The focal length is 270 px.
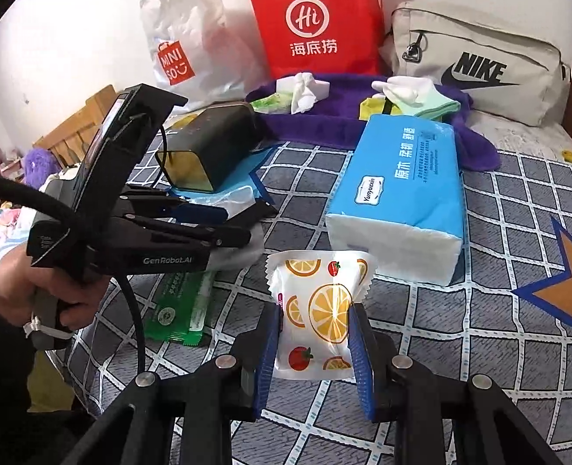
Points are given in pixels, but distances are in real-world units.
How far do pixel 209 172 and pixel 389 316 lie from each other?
237 mm

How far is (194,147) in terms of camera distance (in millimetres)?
270

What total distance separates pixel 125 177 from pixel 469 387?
0.570 ft

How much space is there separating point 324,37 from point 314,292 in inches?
18.76

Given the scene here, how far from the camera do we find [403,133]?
205 mm

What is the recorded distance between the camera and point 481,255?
170mm

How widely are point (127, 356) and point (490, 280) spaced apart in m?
0.30

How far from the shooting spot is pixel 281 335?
118 millimetres

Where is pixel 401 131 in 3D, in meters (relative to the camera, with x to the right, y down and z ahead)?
(0.099, -0.090, 0.207)

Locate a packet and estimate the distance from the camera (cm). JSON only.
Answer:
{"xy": [319, 317], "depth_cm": 11.6}

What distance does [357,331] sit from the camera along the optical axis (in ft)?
0.30

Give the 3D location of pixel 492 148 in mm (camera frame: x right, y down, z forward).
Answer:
(233, -101, 229)

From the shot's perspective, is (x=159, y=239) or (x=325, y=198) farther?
(x=325, y=198)

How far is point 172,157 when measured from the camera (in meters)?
0.29

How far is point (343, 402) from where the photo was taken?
0.13 m

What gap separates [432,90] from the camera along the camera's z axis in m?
0.29

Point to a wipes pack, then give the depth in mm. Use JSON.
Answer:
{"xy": [178, 308], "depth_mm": 202}

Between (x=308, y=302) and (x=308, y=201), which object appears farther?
(x=308, y=201)

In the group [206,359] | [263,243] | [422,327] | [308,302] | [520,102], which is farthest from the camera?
[520,102]
